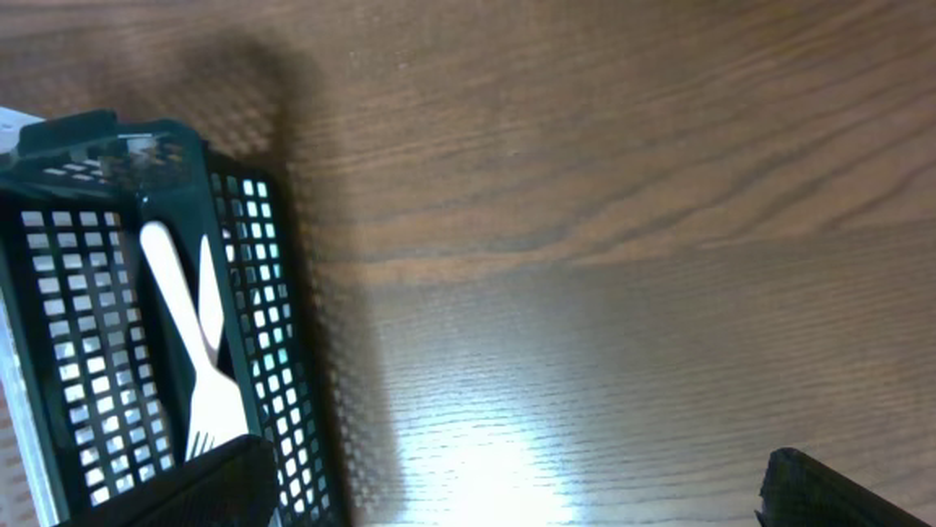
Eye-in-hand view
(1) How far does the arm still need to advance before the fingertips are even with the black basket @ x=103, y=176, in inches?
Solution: Estimated 8.7 in.
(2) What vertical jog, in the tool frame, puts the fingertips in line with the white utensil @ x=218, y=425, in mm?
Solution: You'd move 148 mm down.
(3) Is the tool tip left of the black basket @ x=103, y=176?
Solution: no
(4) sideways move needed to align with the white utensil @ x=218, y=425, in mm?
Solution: For the white utensil @ x=218, y=425: 193 mm left.
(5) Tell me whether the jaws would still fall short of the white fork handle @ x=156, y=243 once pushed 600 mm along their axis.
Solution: no
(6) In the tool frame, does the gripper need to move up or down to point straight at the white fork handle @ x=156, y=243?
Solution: Move the gripper down.
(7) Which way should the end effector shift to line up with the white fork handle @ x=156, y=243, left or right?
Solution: It's left for the white fork handle @ x=156, y=243.
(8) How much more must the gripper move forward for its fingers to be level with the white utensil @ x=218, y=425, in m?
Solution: About 0.198 m.
